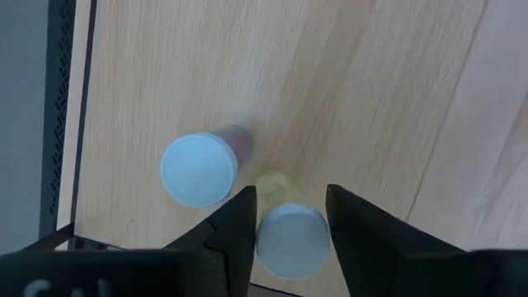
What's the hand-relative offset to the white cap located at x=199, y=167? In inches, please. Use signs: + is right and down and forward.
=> [-1.3, -0.8, -0.6]
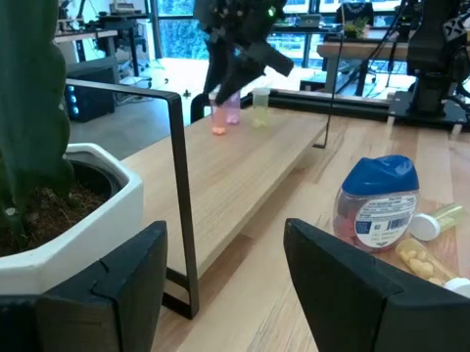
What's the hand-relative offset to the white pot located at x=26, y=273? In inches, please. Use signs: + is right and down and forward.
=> [-2.9, 0.7, 0.0]
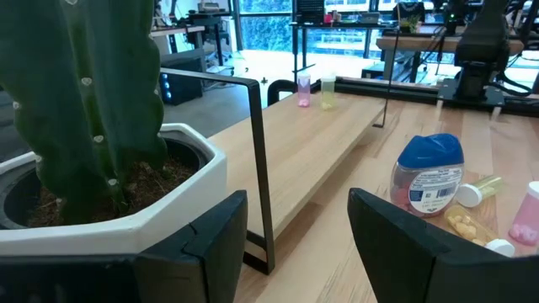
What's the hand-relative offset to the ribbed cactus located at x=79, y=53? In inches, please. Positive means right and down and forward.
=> [-3.5, -2.2, 0.8]
